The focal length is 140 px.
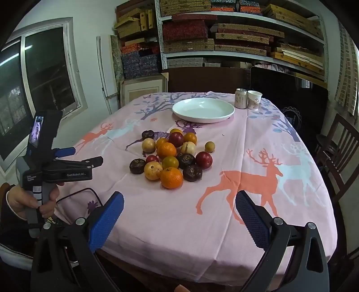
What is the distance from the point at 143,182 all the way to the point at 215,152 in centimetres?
19.7

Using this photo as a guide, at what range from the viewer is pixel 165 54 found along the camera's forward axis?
1221 mm

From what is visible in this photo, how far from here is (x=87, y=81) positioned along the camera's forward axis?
1.105 m

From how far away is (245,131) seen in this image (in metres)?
0.423

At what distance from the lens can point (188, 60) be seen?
4.057 feet

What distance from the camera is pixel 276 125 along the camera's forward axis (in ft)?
1.406

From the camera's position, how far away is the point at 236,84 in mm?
1174

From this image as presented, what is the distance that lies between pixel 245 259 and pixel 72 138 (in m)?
1.559

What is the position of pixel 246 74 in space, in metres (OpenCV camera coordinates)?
(0.649, -0.772, 1.087)

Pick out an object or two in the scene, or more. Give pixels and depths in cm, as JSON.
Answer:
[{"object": "plate", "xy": [203, 110], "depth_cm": 58.2}]

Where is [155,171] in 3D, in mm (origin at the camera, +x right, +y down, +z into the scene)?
(-51, 40, 285)

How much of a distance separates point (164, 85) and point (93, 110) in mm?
848

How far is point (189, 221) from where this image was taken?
0.209 m

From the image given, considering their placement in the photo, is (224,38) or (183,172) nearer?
(183,172)

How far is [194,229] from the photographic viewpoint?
0.196 meters

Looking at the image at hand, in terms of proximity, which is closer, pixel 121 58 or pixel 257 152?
pixel 257 152

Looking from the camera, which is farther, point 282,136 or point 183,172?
point 282,136

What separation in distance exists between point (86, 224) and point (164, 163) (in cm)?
24.2
